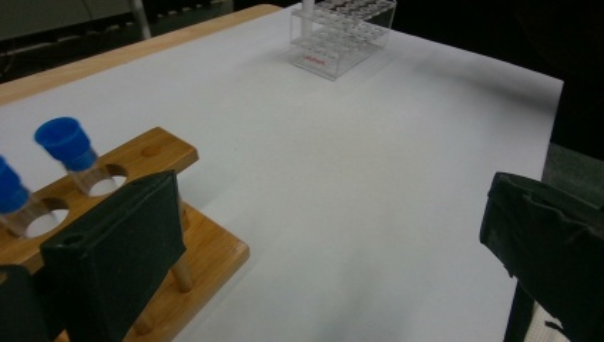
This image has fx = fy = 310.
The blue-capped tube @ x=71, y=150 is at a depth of 0.12 m.
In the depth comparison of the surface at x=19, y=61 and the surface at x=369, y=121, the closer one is the surface at x=369, y=121.
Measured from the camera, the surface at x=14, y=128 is 0.31 m away.
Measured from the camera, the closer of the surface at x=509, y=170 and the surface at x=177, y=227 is the surface at x=177, y=227.
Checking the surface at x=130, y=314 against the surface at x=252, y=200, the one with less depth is the surface at x=130, y=314.
